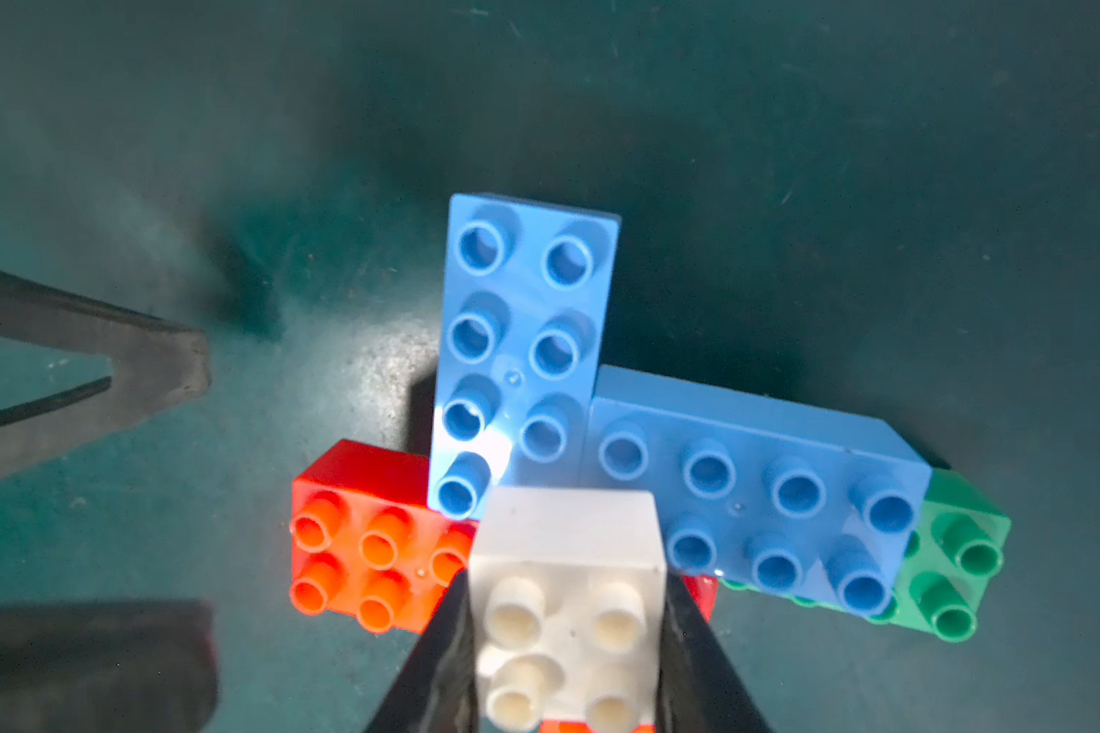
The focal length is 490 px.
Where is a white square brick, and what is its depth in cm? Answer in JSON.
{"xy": [567, 558], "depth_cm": 7.8}
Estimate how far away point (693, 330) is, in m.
0.132
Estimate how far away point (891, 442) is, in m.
0.102
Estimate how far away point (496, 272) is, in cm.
9.6
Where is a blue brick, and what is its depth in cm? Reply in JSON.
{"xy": [789, 488], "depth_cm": 9.9}
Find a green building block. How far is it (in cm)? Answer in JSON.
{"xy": [954, 558], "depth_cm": 10.5}
